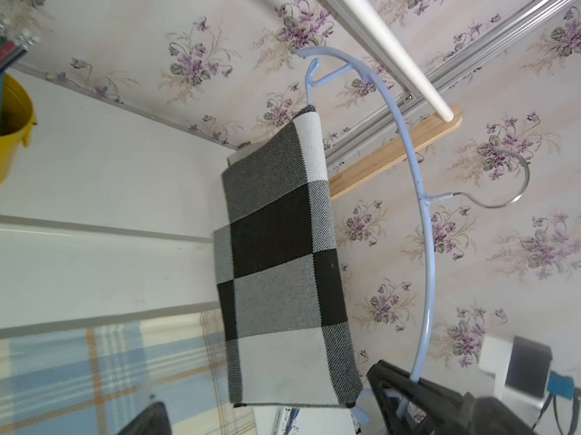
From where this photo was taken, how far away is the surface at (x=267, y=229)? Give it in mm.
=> Around 390 mm
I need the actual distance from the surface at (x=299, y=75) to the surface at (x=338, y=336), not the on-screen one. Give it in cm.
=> Around 54.0 cm
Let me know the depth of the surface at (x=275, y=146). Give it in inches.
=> Around 15.2 in
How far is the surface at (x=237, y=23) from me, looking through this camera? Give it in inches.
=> Around 22.5 in
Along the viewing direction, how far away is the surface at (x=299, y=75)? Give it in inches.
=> Around 27.3 in
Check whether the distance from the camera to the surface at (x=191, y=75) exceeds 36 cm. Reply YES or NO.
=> YES
